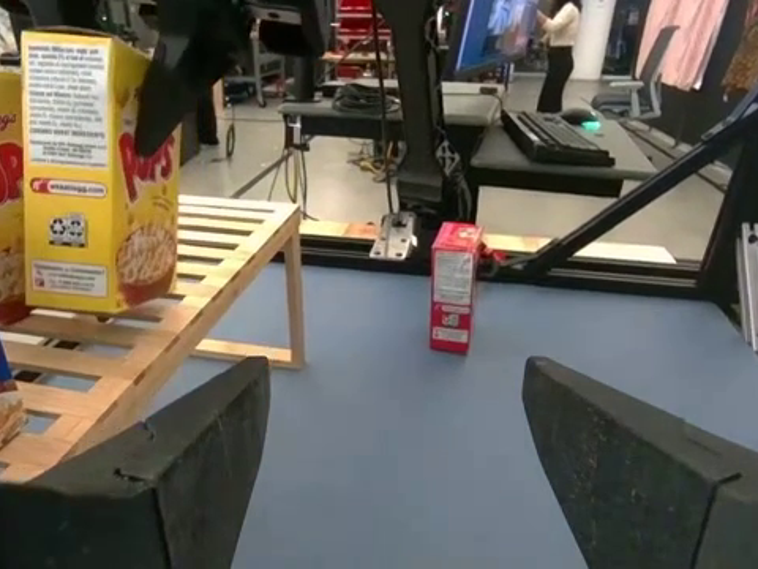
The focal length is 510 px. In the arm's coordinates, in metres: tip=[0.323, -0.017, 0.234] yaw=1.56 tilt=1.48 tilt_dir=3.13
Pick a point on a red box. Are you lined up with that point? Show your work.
Red box: at (458, 242)
Spot straight below the gripper: below the image
Offset right in the image ≈ 0.096 m
Offset up in the image ≈ 0.378 m
Image right, in the arm's axes = (cos(yaw), sin(yaw)) = (cos(1.56), sin(1.56)) = (0.011, 1.000)
Image up, in the arm's axes = (-sin(yaw), cos(yaw)) = (-1.000, 0.011)
Move = offset right * image right + offset up * image up = 0.096 * (0.011, 1.000) + 0.378 * (-1.000, 0.011) = (-0.377, 0.100) m
New position = tip + move = (0.323, -0.017) + (-0.377, 0.100) = (-0.054, 0.083) m
Length of the move = sqrt((-0.377)^2 + 0.100^2) = 0.390 m
Lined up (within 0.02 m)? 0.390 >= 0.02, so no
